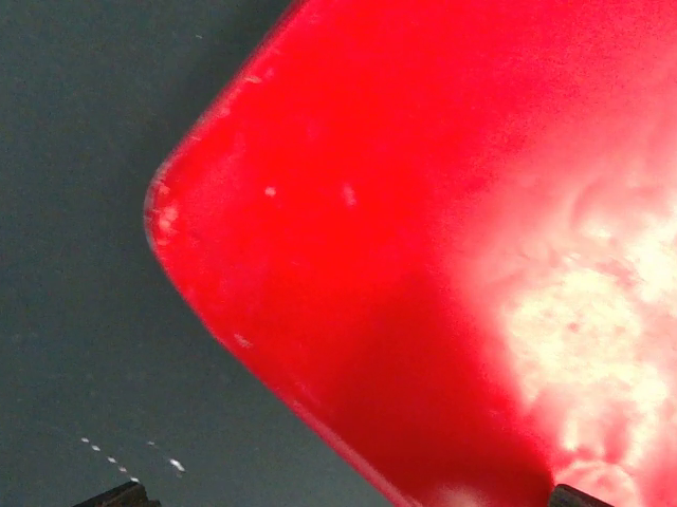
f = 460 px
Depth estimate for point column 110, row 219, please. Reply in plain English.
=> Point column 110, row 219 sits 0.183 metres from the camera.
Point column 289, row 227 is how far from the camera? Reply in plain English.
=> Point column 289, row 227 lies at roughly 0.109 metres from the camera.
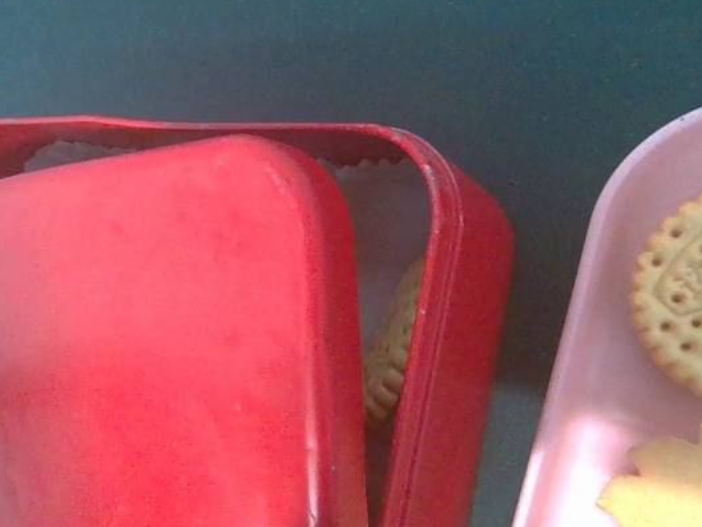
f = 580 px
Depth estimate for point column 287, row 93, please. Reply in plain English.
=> Point column 287, row 93 sits 0.200 metres from the camera.
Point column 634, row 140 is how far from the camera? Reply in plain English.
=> Point column 634, row 140 lies at roughly 0.149 metres from the camera.
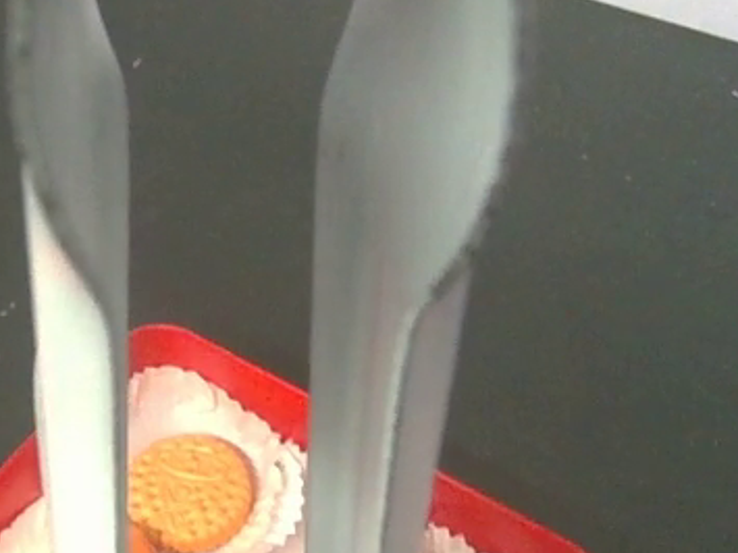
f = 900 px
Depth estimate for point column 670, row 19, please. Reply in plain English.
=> Point column 670, row 19 sits 0.584 metres from the camera.
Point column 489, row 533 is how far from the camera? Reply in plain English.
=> Point column 489, row 533 lies at roughly 0.298 metres from the camera.
